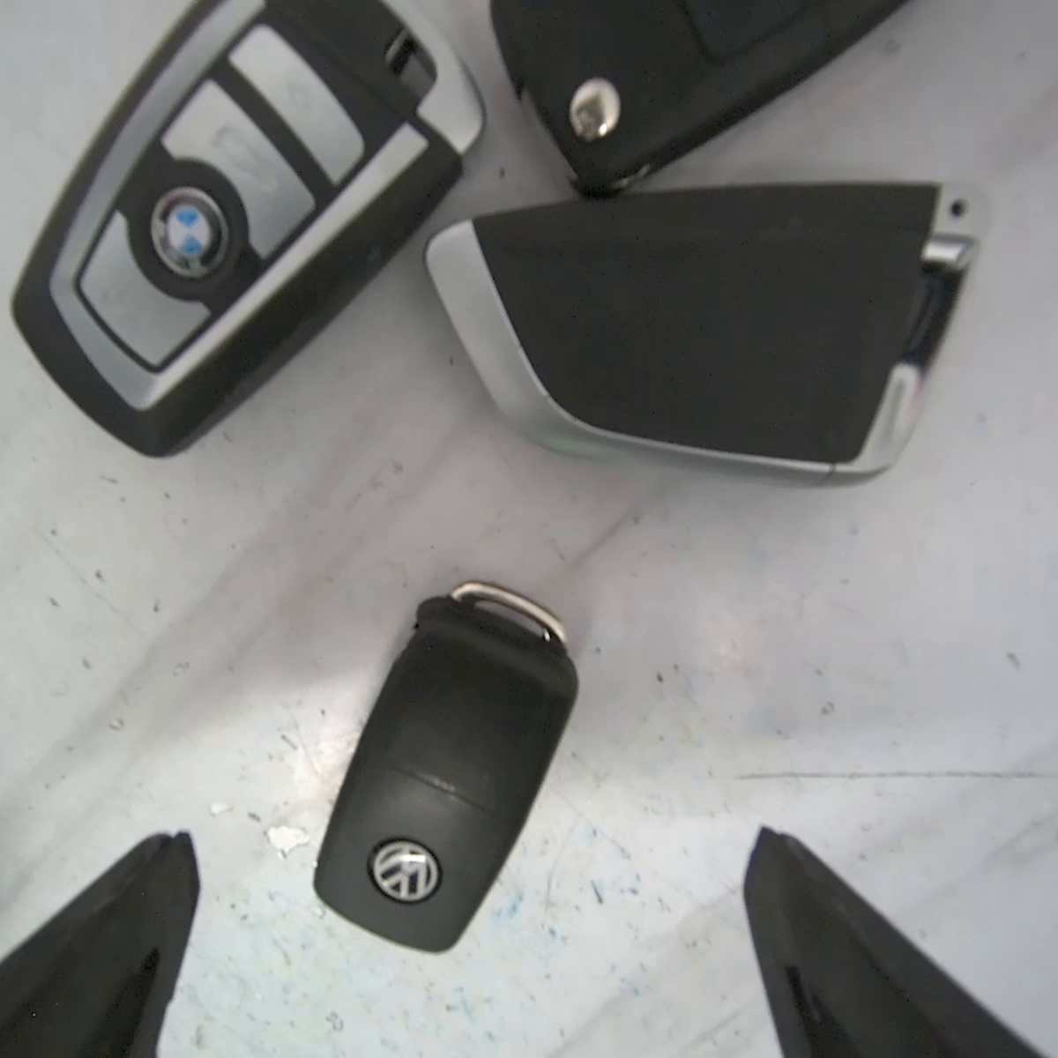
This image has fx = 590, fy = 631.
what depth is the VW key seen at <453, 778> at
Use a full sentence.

The camera is separated from the VW key seen at <453, 778> by 10.4 centimeters.

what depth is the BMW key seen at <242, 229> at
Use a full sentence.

The camera is separated from the BMW key seen at <242, 229> by 8.6 centimeters.

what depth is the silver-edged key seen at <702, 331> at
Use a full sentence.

The camera is separated from the silver-edged key seen at <702, 331> by 8.7 centimeters.

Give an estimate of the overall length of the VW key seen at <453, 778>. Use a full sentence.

Along its longest axis, the VW key seen at <453, 778> measures 6.6 centimeters.

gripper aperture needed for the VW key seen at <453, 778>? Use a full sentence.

The real-world width of the VW key seen at <453, 778> is close to 3.2 centimeters.

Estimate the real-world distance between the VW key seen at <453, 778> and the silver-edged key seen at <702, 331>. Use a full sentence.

In the real scene, the VW key seen at <453, 778> and the silver-edged key seen at <702, 331> are separated by 7.9 centimeters, point to point.

